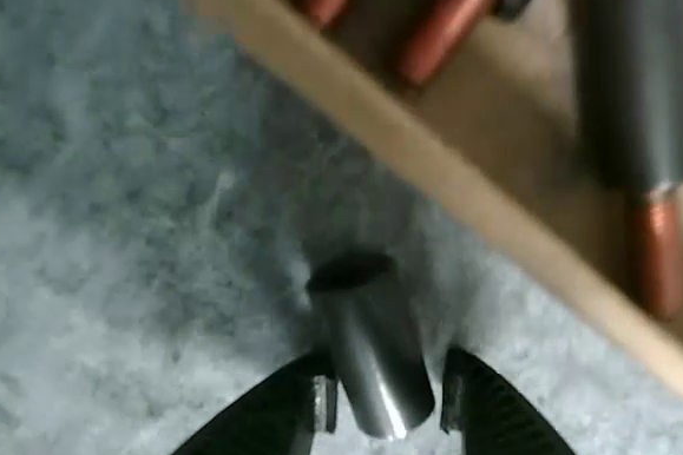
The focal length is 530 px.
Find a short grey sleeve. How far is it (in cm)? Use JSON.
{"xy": [372, 355], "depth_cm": 11.1}
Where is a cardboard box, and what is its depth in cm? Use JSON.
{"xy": [461, 196], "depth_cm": 6.9}
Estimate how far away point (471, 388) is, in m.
0.111
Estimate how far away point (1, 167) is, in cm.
10.7
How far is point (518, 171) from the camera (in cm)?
11.7
